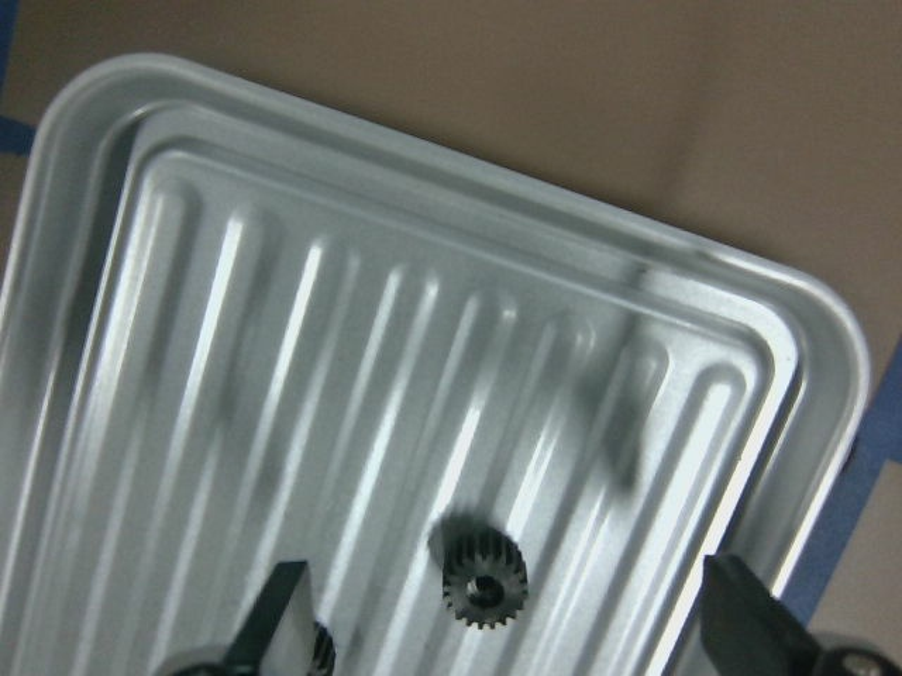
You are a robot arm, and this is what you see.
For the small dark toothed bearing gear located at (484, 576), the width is 0.021 m.
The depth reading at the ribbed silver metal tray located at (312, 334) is 0.166 m.
